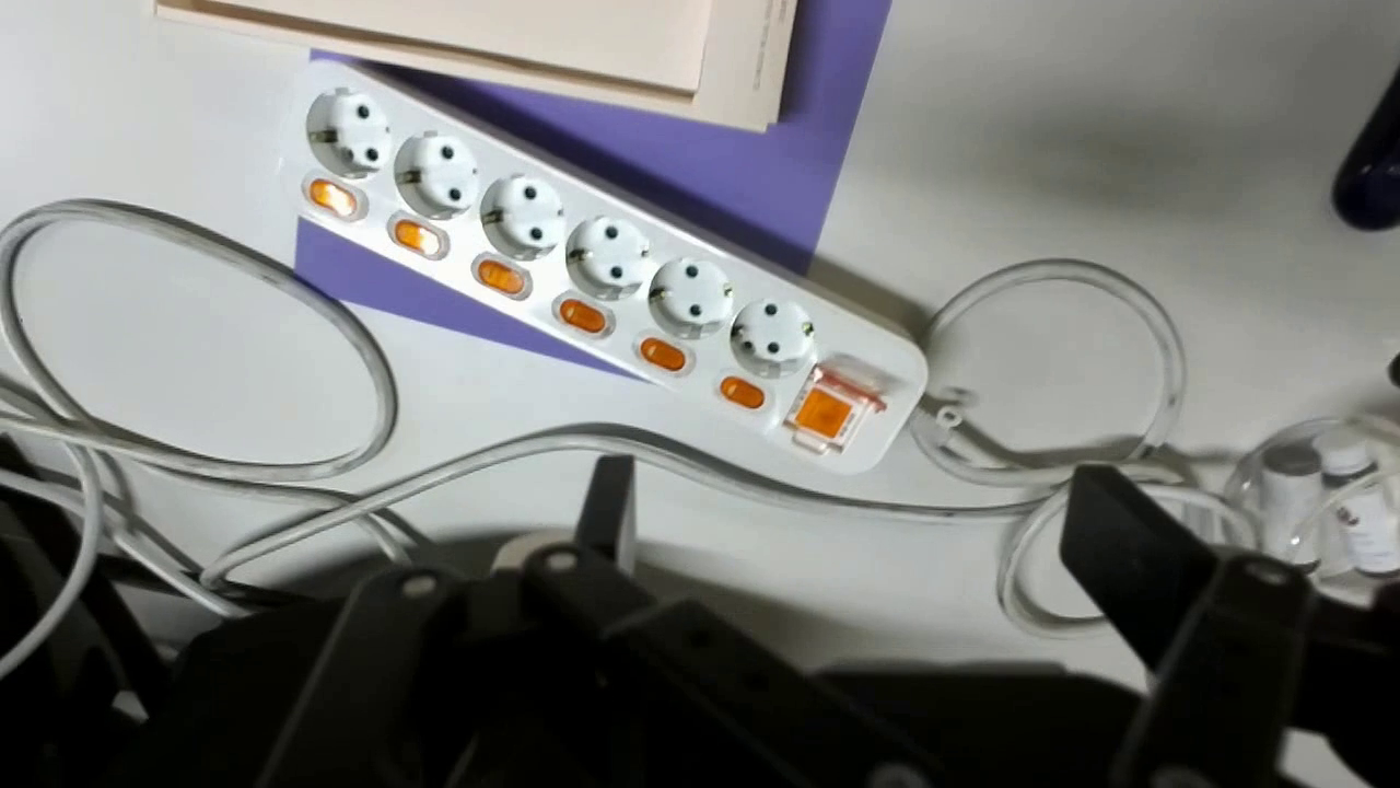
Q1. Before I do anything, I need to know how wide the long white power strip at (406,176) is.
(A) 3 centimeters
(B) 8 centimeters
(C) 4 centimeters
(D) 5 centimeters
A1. B

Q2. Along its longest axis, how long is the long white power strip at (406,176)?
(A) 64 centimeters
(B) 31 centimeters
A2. B

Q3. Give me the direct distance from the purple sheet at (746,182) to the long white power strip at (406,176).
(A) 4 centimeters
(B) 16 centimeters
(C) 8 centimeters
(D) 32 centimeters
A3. B

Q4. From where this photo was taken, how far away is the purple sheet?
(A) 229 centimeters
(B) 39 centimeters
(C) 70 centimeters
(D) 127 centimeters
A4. B

